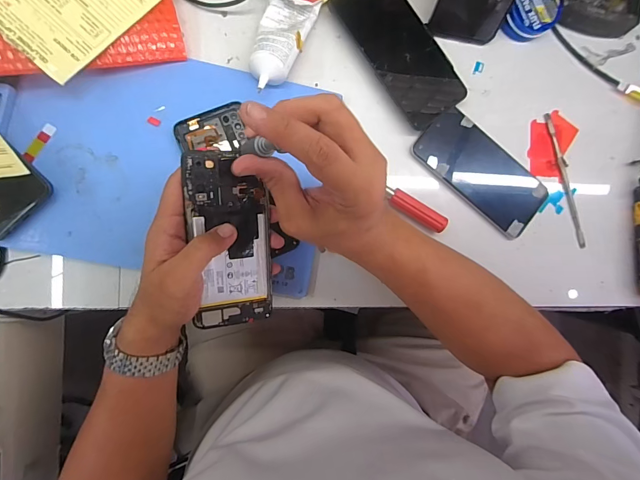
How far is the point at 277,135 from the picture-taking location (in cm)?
20.0

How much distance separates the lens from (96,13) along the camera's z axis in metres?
0.324

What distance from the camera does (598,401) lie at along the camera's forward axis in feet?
1.054

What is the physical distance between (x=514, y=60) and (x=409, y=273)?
0.305 m

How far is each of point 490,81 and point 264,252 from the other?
1.080ft

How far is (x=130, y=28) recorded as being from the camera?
0.335m

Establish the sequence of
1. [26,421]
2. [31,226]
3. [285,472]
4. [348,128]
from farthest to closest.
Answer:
[26,421]
[31,226]
[285,472]
[348,128]

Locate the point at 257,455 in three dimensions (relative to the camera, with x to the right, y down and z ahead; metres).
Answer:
(-0.054, 0.185, 0.307)

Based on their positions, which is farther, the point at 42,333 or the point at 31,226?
the point at 42,333

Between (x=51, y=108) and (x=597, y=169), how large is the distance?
0.622m

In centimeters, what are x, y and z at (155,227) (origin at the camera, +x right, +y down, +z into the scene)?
(-13.5, -1.0, 29.0)

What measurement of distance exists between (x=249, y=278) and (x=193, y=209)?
0.260 ft

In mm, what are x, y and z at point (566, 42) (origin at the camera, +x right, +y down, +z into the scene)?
(292, -234, 425)

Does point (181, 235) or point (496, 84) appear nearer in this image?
point (181, 235)

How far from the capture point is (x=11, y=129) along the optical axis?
33.3cm

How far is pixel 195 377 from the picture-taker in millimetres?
548

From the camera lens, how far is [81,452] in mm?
332

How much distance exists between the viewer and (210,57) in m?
0.377

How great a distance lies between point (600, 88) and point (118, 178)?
55.9 cm

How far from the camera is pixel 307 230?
261 millimetres

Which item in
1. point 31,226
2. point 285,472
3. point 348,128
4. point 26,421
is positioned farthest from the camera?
point 26,421

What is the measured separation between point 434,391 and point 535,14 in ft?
1.693

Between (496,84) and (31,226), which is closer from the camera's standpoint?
(31,226)
